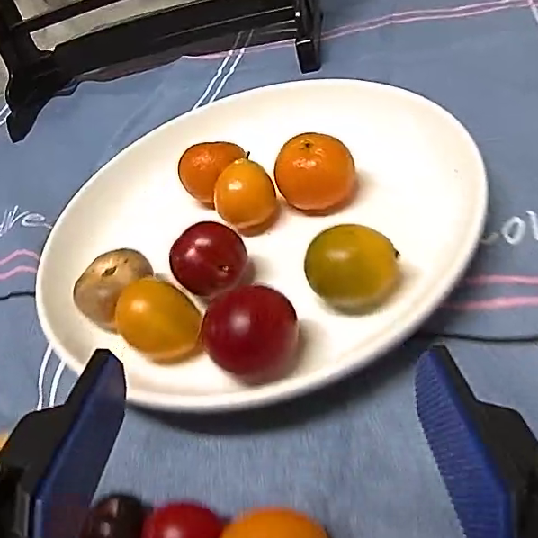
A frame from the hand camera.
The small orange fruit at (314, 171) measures 5 cm across.
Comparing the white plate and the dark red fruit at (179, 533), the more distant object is the white plate.
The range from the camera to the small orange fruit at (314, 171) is 30 cm.
